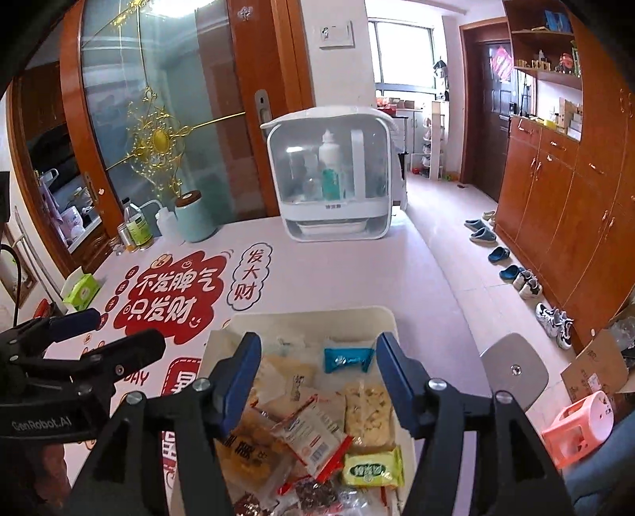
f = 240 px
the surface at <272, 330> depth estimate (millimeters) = 331
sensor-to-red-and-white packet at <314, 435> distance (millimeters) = 202
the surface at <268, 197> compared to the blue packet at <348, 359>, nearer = blue packet at <348, 359>
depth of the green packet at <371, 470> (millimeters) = 184
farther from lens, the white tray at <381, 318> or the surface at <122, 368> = white tray at <381, 318>
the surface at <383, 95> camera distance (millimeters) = 2310
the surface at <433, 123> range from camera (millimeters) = 2208
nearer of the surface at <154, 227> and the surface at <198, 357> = surface at <198, 357>
